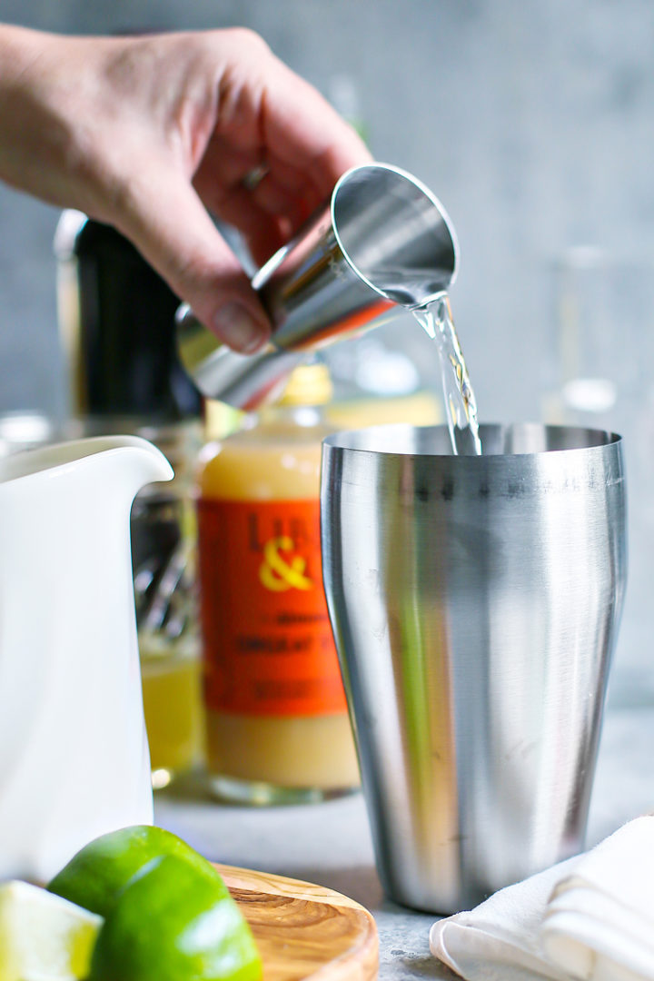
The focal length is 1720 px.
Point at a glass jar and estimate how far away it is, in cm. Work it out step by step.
Location: (170, 609)
Edge pixels: (167, 429), (170, 779)
Apparent size = sqrt((170 - 167)^2 + (779 - 429)^2) = 350 px
Physical size ≈ 14.1 cm
Depth = focal length * physical size / apparent size = 1720 * 14.1 / 350 = 69.3 cm
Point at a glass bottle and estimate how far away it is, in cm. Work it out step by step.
Location: (270, 609)
Edge pixels: (275, 799), (293, 372)
Apparent size = sqrt((293 - 275)^2 + (799 - 372)^2) = 427 px
Physical size ≈ 16.0 cm
Depth = focal length * physical size / apparent size = 1720 * 16.0 / 427 = 64.4 cm
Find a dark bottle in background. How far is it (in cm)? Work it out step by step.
Location: (116, 328)
Edge pixels: (70, 210), (152, 421)
Apparent size = sqrt((152 - 70)^2 + (421 - 210)^2) = 226 px
Physical size ≈ 9.9 cm
Depth = focal length * physical size / apparent size = 1720 * 9.9 / 226 = 75.3 cm
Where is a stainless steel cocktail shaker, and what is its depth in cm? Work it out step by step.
Location: (474, 645)
Edge pixels: (467, 907), (482, 429)
Apparent size = sqrt((482 - 467)^2 + (907 - 429)^2) = 478 px
Physical size ≈ 14.4 cm
Depth = focal length * physical size / apparent size = 1720 * 14.4 / 478 = 51.8 cm
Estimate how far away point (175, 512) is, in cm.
69.8
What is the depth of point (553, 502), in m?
0.507
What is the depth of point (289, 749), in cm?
64.4
